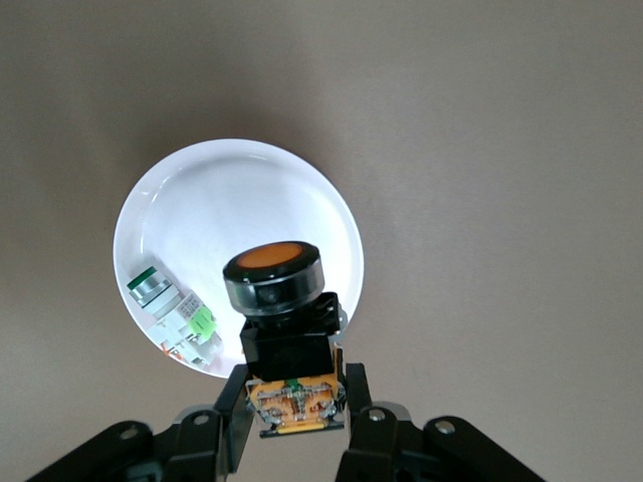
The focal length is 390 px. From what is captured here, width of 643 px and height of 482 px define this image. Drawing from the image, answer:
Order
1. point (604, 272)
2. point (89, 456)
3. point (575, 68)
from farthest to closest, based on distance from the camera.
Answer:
point (604, 272) > point (575, 68) > point (89, 456)

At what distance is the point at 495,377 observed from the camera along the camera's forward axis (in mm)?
327

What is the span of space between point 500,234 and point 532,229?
0.03m

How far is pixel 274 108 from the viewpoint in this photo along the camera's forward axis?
279mm

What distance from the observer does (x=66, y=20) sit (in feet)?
0.87

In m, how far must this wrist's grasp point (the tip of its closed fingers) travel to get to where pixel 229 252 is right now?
0.16

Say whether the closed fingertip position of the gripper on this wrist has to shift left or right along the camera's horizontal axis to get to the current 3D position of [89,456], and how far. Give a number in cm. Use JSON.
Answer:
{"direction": "left", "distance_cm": 4.9}

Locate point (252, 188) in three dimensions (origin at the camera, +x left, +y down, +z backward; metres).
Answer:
(0.053, -0.040, -0.289)

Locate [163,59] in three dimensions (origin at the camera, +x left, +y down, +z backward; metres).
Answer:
(0.113, -0.129, -0.271)

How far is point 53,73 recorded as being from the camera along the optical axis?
274 mm

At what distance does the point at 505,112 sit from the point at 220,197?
0.22 meters

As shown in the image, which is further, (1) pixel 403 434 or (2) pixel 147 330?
(2) pixel 147 330

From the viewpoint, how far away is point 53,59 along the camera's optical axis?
272 millimetres

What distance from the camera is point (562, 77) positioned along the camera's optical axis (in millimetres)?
271

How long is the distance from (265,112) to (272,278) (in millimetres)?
187

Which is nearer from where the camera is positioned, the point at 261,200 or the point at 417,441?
the point at 417,441

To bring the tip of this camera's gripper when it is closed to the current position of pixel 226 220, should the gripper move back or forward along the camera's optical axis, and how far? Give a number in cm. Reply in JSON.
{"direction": "forward", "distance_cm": 13.1}

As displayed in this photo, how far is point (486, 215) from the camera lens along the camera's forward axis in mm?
295

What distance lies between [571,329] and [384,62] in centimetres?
25.9

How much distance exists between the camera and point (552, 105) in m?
0.28

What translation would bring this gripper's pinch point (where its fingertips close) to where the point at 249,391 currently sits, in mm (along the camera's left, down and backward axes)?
(16, -5, 21)

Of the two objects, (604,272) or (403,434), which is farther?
(604,272)

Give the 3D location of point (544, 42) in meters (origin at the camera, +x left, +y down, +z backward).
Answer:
(-0.152, -0.138, -0.265)

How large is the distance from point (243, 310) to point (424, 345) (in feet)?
0.75

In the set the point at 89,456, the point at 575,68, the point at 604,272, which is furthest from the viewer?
the point at 604,272

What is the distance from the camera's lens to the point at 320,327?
13.4cm

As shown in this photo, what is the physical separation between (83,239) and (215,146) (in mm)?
134
